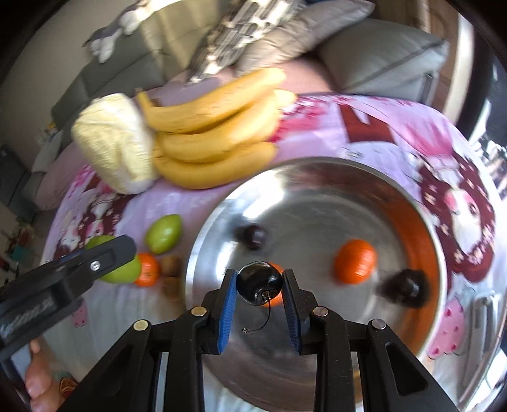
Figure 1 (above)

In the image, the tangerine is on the left.
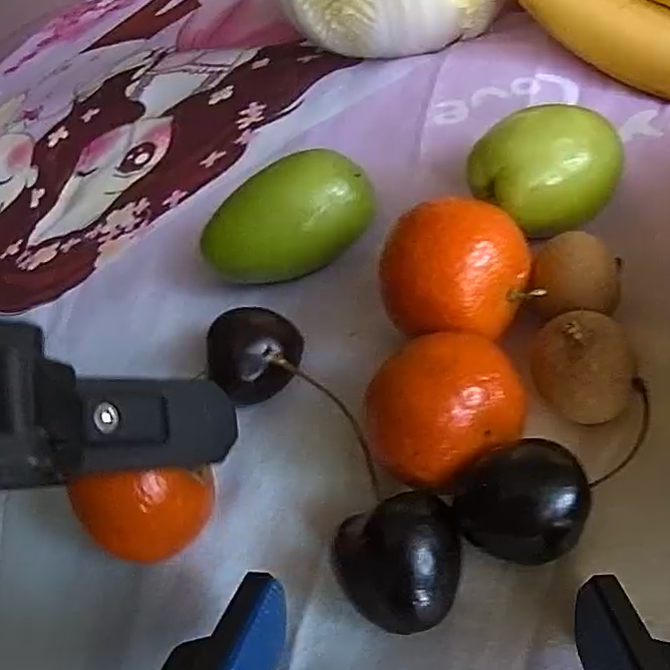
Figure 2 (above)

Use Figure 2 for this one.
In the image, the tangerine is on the right.
